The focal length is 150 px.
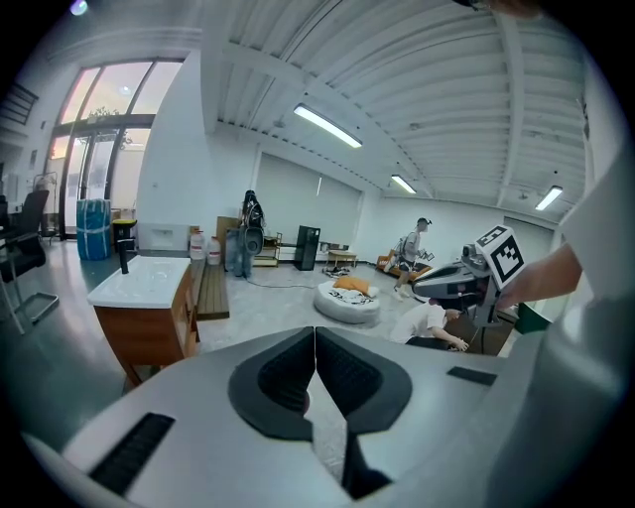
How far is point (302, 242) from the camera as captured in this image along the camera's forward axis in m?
3.49

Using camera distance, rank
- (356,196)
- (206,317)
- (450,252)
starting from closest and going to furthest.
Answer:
1. (206,317)
2. (450,252)
3. (356,196)

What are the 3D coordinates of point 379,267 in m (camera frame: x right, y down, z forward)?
(2.195, 0.407, 4.743)

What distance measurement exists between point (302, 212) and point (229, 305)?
284.5 centimetres

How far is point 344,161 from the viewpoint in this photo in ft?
11.36

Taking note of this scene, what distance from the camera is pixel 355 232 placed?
5070mm

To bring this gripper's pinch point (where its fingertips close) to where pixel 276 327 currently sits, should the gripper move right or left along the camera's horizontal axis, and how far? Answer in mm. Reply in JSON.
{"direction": "left", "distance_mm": 407}

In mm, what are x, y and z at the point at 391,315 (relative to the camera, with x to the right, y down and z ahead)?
(1235, 951, 2133)

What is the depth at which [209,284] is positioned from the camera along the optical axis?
71.78 inches

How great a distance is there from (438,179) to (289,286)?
13.815 ft

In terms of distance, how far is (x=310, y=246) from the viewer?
342.6 cm

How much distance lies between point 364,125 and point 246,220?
2407mm

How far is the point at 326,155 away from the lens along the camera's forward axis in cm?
333.0

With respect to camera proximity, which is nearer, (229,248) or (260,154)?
(229,248)

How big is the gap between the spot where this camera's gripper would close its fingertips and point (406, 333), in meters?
1.50

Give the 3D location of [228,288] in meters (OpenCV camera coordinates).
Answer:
(-1.273, 0.497, 2.055)

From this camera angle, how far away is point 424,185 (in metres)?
3.08

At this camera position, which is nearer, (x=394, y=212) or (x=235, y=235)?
(x=235, y=235)

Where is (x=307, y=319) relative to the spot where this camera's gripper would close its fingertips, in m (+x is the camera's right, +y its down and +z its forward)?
(-0.086, 0.736, 1.628)

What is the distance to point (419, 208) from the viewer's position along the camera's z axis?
13.589 feet

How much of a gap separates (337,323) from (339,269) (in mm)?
2175

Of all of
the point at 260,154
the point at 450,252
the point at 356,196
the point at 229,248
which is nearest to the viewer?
the point at 229,248

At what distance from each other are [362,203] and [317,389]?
5033mm

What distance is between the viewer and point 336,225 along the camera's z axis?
4.58 m

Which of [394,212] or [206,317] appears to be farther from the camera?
[394,212]

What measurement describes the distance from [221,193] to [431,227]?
5.55m

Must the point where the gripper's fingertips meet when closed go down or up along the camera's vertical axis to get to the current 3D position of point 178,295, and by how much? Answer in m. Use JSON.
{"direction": "down", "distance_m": 0.141}
